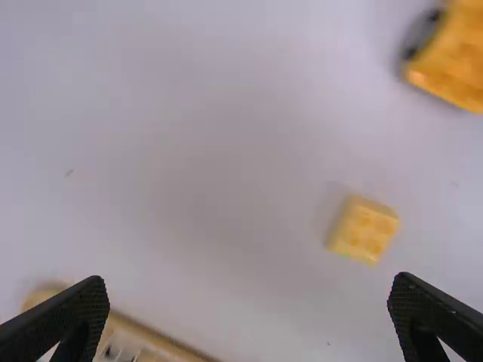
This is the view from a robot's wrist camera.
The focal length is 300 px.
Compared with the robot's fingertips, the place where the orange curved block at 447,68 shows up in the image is higher.
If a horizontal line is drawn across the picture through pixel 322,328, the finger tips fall above it.
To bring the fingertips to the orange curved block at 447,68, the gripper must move 10.9 centimeters to the right, 5.9 centimeters up and 10.2 centimeters forward.
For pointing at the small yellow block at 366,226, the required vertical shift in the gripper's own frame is down.
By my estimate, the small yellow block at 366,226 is 20.1 centimeters from the camera.
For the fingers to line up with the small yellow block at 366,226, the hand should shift 8.0 centimeters to the right.
